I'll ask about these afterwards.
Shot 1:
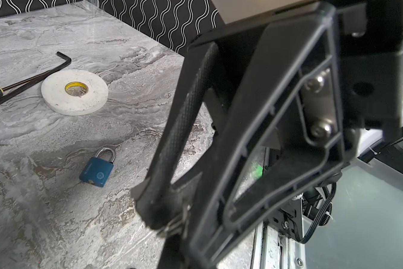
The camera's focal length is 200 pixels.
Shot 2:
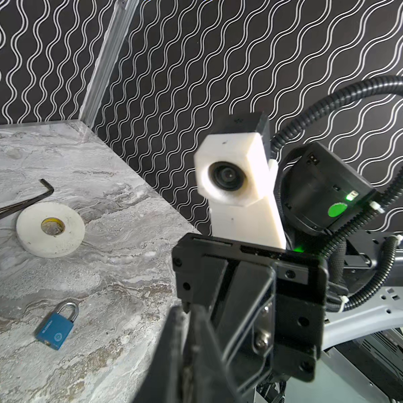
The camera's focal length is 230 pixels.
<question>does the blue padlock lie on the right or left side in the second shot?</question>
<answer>Left.</answer>
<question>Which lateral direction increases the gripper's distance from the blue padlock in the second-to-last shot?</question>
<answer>Right.</answer>
